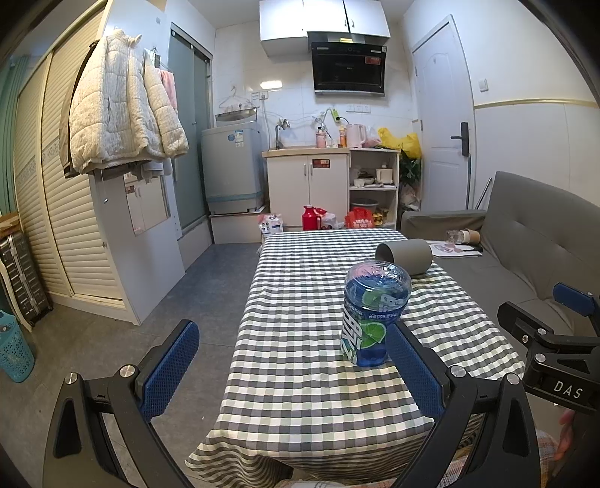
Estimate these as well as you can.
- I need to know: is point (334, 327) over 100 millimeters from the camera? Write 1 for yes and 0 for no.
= 1
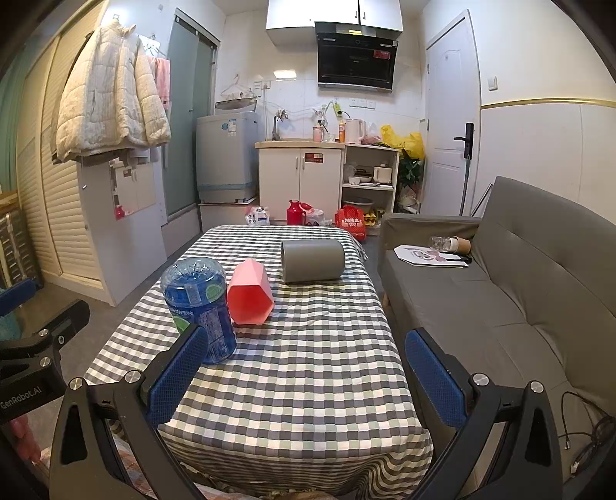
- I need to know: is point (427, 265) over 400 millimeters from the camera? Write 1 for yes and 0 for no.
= 1
